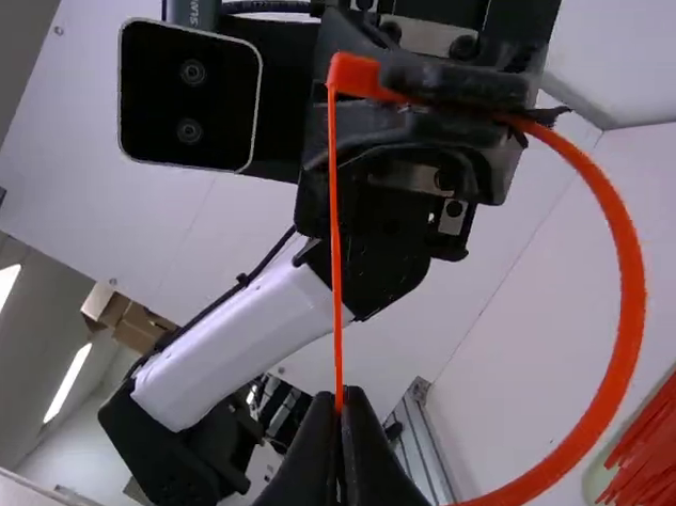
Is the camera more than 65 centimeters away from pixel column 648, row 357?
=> no
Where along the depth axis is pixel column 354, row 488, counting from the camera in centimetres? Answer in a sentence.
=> From the viewpoint of this photo, pixel column 354, row 488 is 5.6 centimeters away.
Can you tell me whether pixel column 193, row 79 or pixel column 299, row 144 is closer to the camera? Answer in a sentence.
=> Measured from the camera, the closer of pixel column 193, row 79 and pixel column 299, row 144 is pixel column 193, row 79.
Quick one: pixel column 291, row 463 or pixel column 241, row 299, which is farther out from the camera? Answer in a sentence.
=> When pixel column 241, row 299 and pixel column 291, row 463 are compared by camera distance, the farther is pixel column 241, row 299.
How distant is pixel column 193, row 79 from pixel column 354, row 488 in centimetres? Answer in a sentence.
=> The segment joining pixel column 354, row 488 and pixel column 193, row 79 has a length of 12.3 centimeters.
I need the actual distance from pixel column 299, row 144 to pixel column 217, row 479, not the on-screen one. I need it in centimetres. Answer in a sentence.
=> From pixel column 299, row 144 to pixel column 217, row 479 it is 27.9 centimeters.
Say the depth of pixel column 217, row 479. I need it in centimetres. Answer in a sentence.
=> Relative to the camera, pixel column 217, row 479 sits at a depth of 31.9 centimeters.
